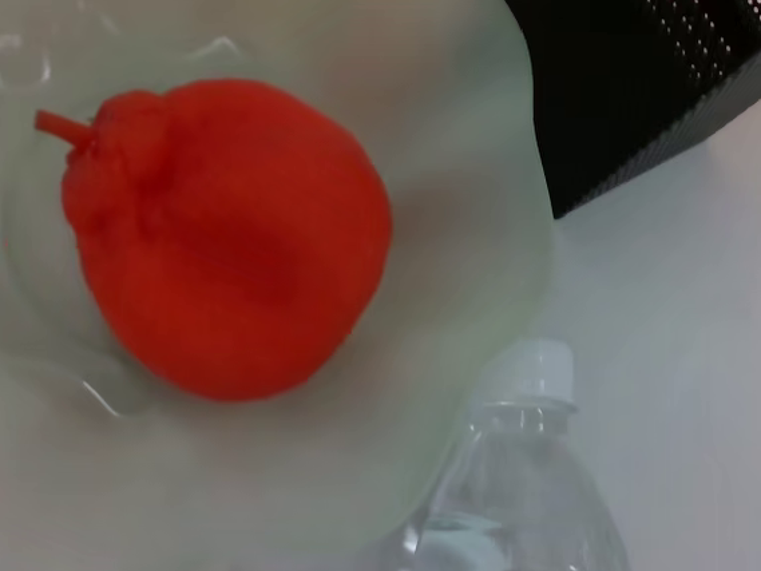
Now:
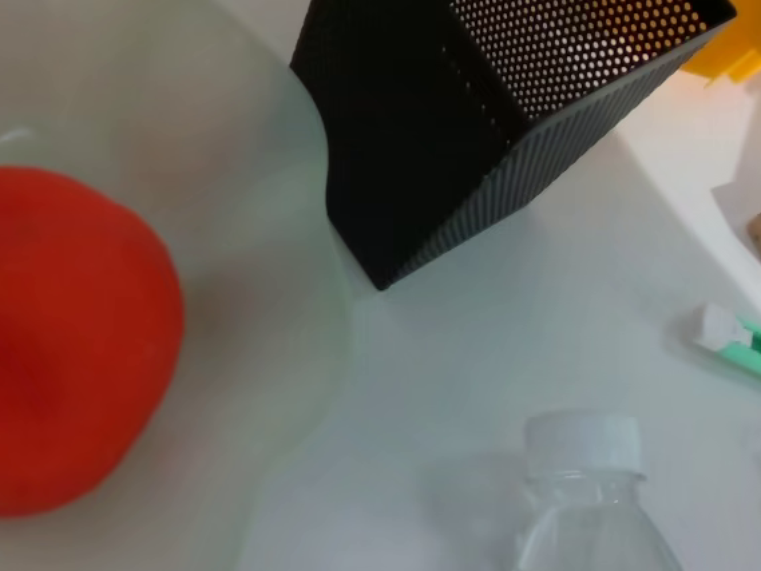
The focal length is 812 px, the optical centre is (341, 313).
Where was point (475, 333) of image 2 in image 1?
[648, 266]
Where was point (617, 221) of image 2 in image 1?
out of view
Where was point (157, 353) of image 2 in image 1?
[371, 257]
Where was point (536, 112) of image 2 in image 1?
out of view
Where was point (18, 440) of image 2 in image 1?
[249, 327]
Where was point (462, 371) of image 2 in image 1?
[633, 302]
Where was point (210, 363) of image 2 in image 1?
[399, 276]
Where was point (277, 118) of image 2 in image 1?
[481, 40]
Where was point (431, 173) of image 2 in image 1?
[639, 95]
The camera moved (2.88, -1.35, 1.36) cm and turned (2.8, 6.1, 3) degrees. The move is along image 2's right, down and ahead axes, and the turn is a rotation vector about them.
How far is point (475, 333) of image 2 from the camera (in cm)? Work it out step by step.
Match in image 1: (648, 266)
Lens distortion: small
With the camera's turn undone = (648, 266) rotated by (-2.8, -6.1, -3) degrees = (550, 293)
Disparity in x = 550 - 475 = 75 px
Pixels from centre = 550 - 341 = 209 px
Depth = (focal length · move right - pixels from centre · move ahead) / disparity = (812 · 2.88 - 209 · 1.36) / 75 = (2338.56 - 284.24) / 75 = 2054.32 / 75 = 27.4 cm
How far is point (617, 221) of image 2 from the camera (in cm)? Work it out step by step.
Match in image 1: out of view, so can't triangulate
Depth by eye ≈ 30.9 cm
